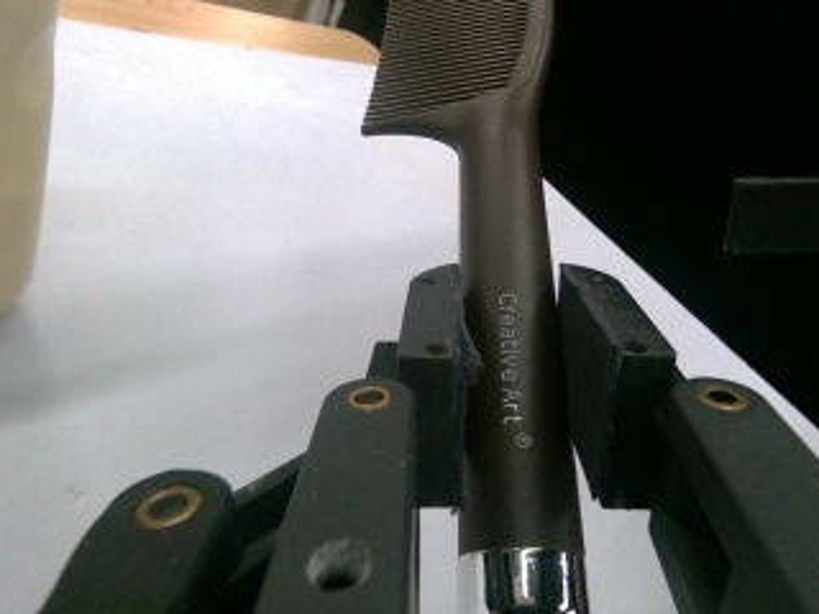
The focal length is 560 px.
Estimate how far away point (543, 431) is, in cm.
8.6
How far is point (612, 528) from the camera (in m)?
0.234
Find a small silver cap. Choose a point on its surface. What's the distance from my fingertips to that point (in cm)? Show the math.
Where the fingertips would meet: at (502, 317), depth ≈ 11.2 cm
Small silver cap: at (518, 582), depth ≈ 7.6 cm
Forward = object depth - fingertip depth = 7.6 - 11.2 = -3.6 cm
Right of the fingertips ≈ -0.1 cm
Down from the fingertips ≈ 3.6 cm
Total distance = sqrt(forward^2 + right^2 + down^2) = sqrt((-3.6)^2 + (-0.1)^2 + 3.6^2) = 5.1 cm
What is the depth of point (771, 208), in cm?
18.2
